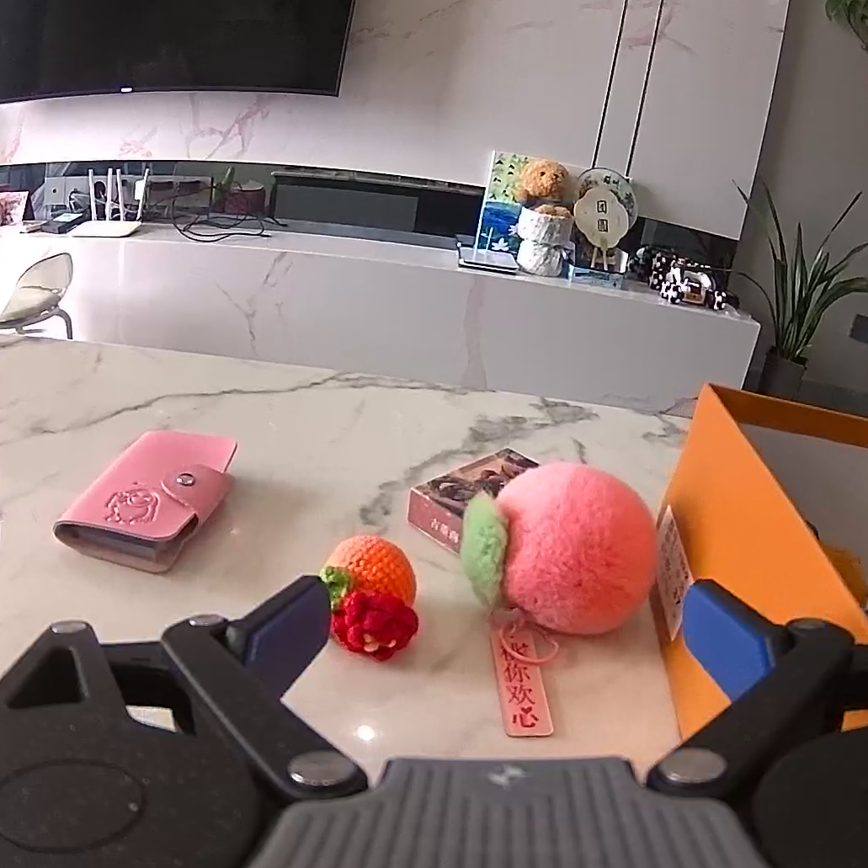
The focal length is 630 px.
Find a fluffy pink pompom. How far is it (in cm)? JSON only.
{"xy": [583, 535], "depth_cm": 25.5}
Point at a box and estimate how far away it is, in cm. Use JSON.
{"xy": [438, 501], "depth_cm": 33.2}
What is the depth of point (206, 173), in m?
1.509
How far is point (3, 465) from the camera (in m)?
0.303
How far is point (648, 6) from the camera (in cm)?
140.5
